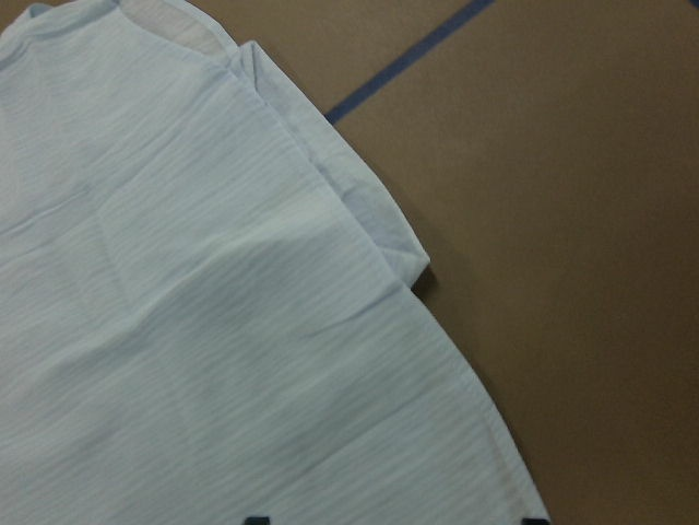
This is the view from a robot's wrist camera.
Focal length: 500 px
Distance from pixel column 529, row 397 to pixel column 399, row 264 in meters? 0.094
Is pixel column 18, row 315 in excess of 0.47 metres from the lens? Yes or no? No
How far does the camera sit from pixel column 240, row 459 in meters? 0.280
